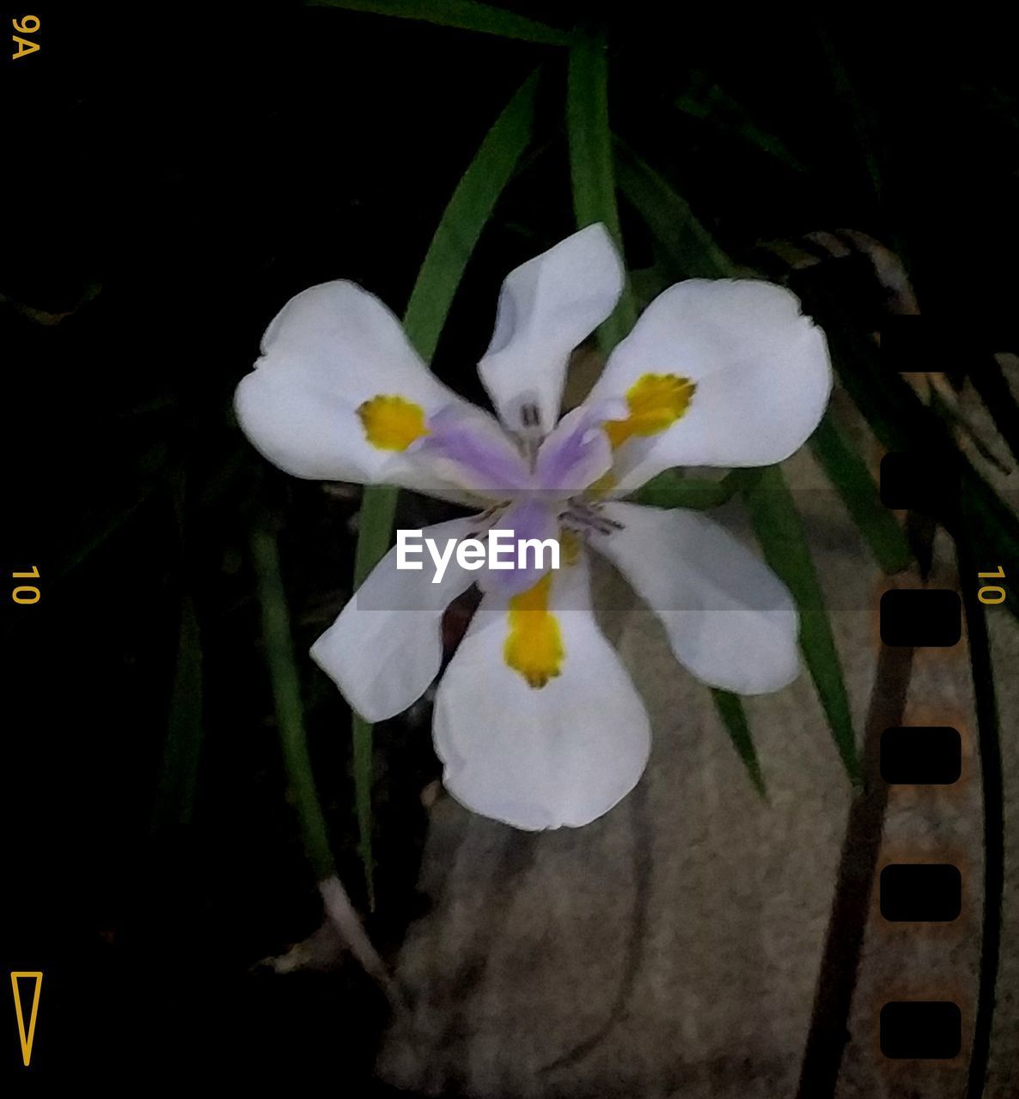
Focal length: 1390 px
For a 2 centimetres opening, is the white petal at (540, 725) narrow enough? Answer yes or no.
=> No
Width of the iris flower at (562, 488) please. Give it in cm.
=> Approx. 8.8 centimetres
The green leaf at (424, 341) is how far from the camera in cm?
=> Approx. 21.3 centimetres
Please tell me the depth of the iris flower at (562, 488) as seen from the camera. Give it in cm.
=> Approx. 20.4 centimetres
